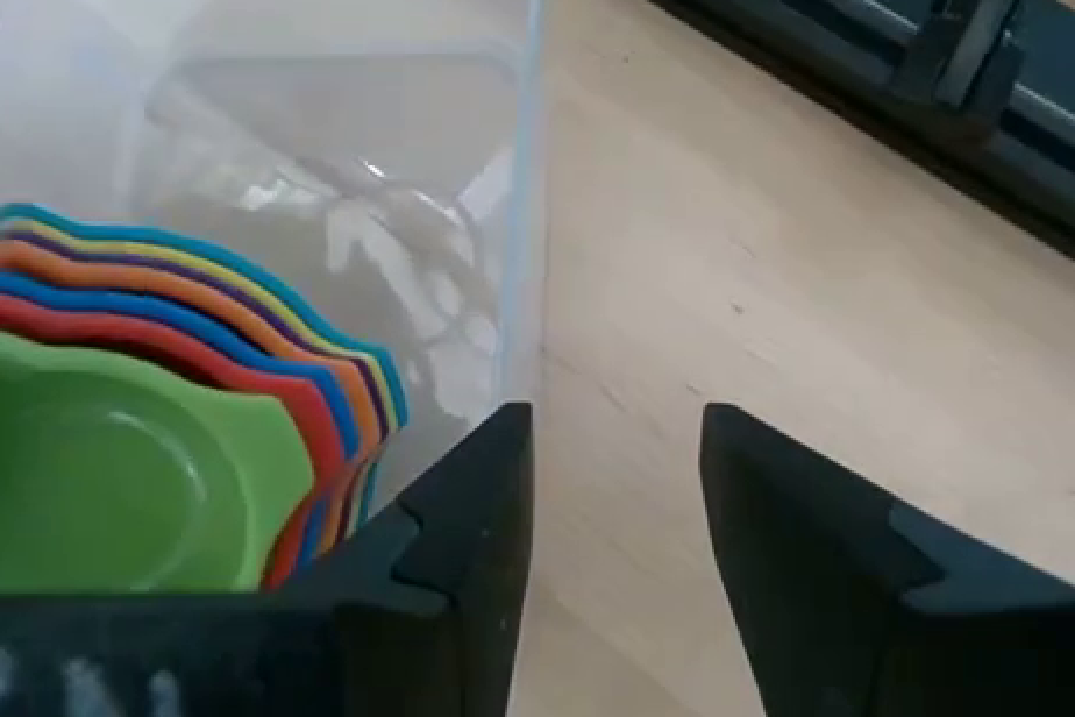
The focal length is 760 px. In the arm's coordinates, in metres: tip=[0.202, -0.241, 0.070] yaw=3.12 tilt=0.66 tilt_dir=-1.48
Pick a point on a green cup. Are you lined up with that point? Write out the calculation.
Green cup: at (91, 429)
Going straight down, the gripper lands at: (624, 496)
Error right in the picture ≈ -0.075 m
Error up in the picture ≈ 0.002 m
Picture right, in the arm's axes = (cos(yaw), sin(yaw)) = (cos(3.12), sin(3.12)) = (-1.000, 0.022)
Picture up, in the arm's axes = (-sin(yaw), cos(yaw)) = (-0.022, -1.000)
Move = error right × picture right + error up × picture up = -0.075 × (-1.000, 0.022) + 0.002 × (-0.022, -1.000) = (0.075, -0.004) m
Goal = tip + move = (0.202, -0.241) + (0.075, -0.004) = (0.277, -0.245) m
Length of the move = √(0.075² + (-0.004)²) = 0.075 m
Lined up (within 0.02 m)? 0.075 ≥ 0.02, so no
